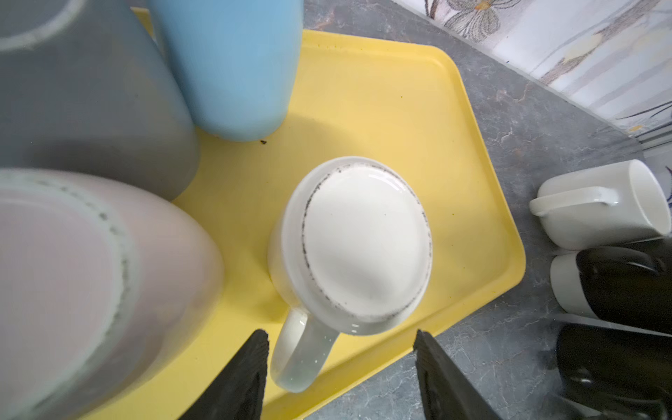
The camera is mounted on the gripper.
> For the log: distance between the yellow tray @ 382,109 and the white mug @ 363,240?
a. 11.5 centimetres
b. 17.4 centimetres
b
> Depth to the pink mug @ 72,284, please.
a. 2.5 centimetres
b. 5.3 centimetres
b
> Depth ordering question: the white mug @ 363,240 in front of the yellow tray @ 382,109 relative to the camera?
a. No
b. Yes
b
> I wonder if point 261,173 is further away from the camera than point 351,177.
a. Yes
b. No
a
> Please determine how far apart the pink mug @ 72,284 and point 253,139 are.
a. 14.3 centimetres
b. 8.9 centimetres
c. 23.0 centimetres
a
> Depth ordering question: point 215,364 in front of point 253,139 relative to the camera?
a. Yes
b. No
a
